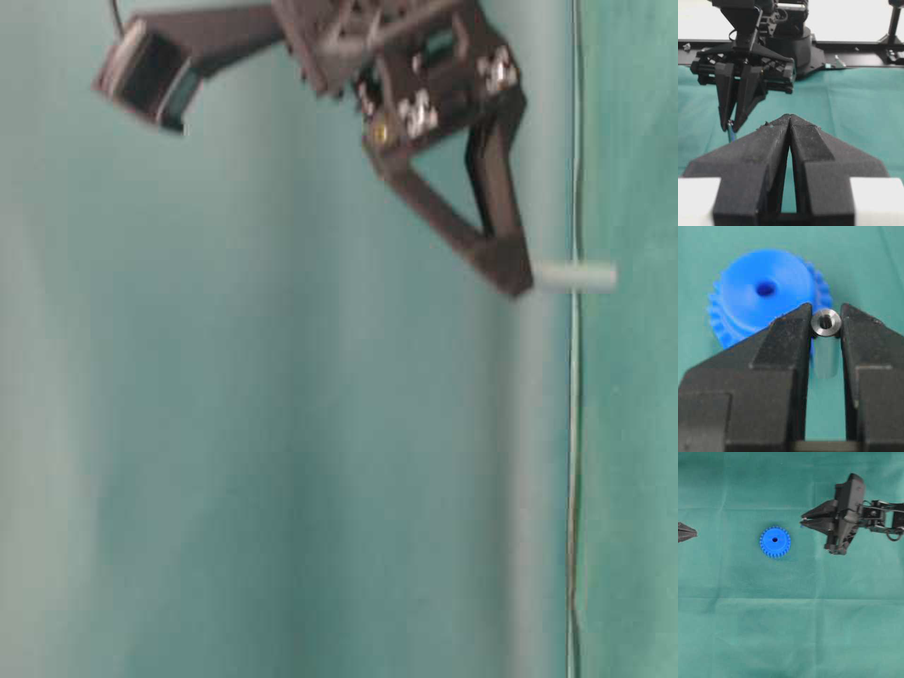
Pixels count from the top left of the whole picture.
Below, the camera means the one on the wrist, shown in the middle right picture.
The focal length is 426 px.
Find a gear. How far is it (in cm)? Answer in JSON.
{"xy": [766, 301], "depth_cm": 25.8}
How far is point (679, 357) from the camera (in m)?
0.29
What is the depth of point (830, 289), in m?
0.31
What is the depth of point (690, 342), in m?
0.29
